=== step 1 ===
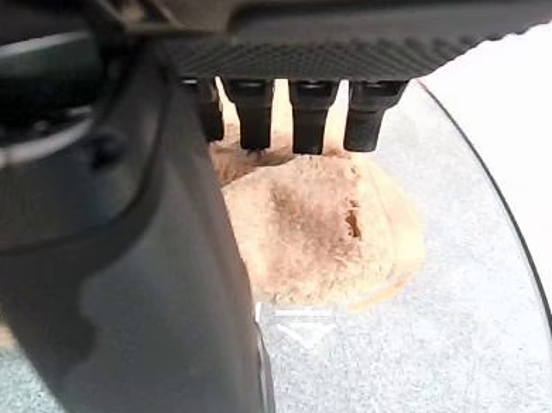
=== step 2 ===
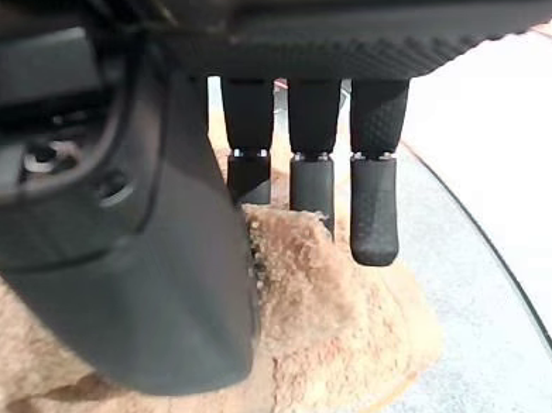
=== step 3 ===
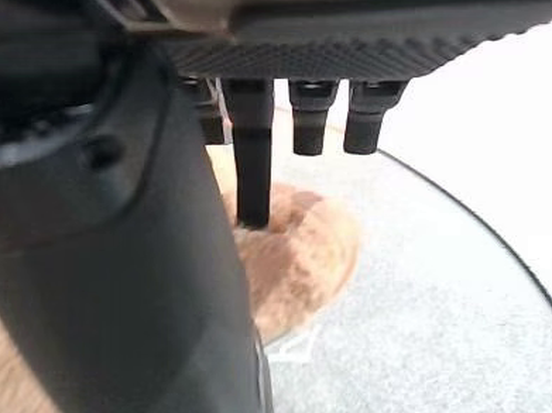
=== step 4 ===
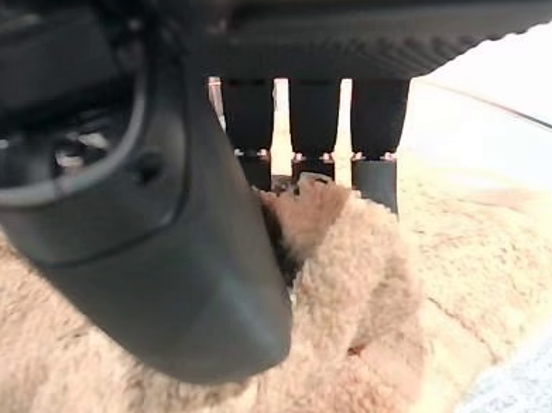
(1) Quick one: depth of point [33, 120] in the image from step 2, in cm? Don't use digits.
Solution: six centimetres
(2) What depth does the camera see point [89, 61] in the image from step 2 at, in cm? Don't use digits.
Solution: six centimetres
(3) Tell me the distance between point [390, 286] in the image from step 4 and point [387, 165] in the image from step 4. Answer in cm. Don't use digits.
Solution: four centimetres
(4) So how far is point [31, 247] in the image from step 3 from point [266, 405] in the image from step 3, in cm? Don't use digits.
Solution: eight centimetres
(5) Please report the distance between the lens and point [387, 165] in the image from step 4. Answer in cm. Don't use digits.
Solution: twelve centimetres
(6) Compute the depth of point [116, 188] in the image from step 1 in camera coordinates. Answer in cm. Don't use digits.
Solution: six centimetres
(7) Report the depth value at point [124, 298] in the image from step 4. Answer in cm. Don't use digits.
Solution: six centimetres
